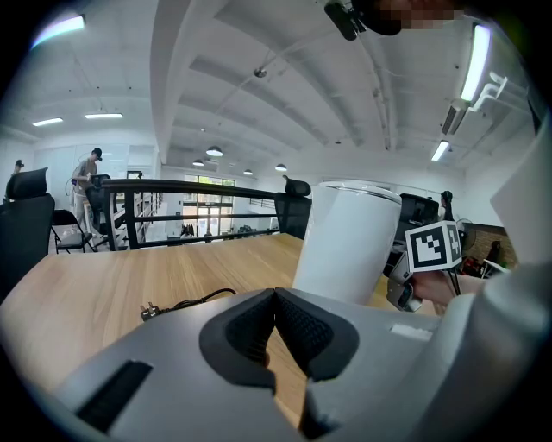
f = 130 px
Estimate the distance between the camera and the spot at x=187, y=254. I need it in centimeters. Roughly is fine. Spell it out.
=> forty centimetres
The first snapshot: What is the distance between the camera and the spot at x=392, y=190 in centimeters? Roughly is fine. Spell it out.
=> three hundred seventy-eight centimetres
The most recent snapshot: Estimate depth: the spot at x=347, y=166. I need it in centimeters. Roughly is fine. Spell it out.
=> four hundred seventy-five centimetres
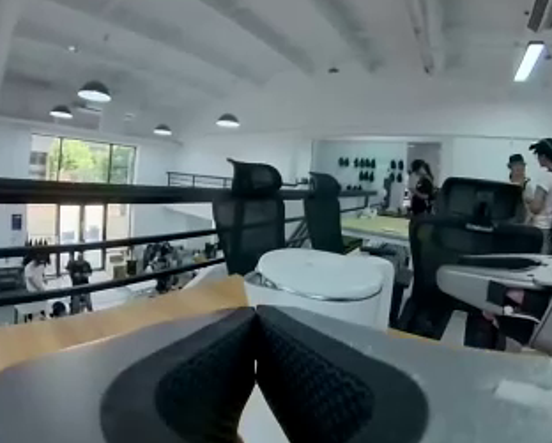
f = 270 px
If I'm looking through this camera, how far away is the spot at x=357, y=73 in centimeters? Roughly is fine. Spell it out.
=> five hundred six centimetres
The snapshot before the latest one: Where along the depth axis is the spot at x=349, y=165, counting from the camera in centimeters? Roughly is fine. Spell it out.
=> four hundred sixty-six centimetres
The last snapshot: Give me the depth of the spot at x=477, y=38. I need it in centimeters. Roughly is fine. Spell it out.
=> three hundred two centimetres
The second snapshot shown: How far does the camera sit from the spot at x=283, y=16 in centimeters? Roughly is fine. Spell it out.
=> three hundred fifty-one centimetres
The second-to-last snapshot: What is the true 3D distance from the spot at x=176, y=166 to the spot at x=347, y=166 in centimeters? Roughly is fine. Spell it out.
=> seven hundred eighty-nine centimetres
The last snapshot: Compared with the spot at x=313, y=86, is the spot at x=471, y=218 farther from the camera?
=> no
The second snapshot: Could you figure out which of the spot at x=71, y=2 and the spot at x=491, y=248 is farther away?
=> the spot at x=71, y=2
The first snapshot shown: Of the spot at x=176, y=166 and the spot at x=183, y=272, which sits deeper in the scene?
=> the spot at x=176, y=166
